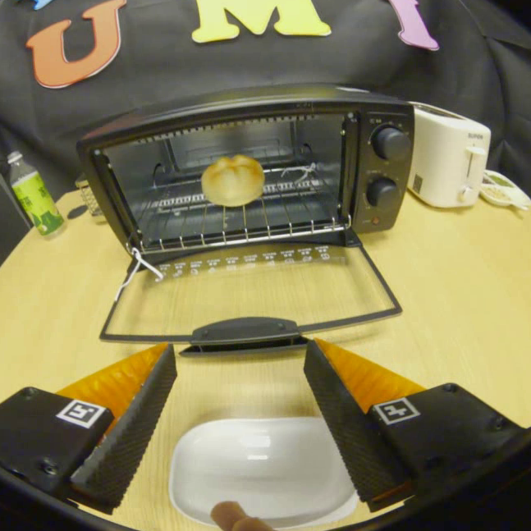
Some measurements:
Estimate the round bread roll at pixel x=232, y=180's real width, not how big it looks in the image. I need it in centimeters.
6.6 cm
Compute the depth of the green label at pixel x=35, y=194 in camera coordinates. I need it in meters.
0.369 m
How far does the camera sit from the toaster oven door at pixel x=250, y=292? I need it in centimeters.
27.0 cm
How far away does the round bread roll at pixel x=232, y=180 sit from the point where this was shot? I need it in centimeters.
26.3 cm
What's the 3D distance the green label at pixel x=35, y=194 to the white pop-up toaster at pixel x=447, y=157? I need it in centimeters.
66.1 cm
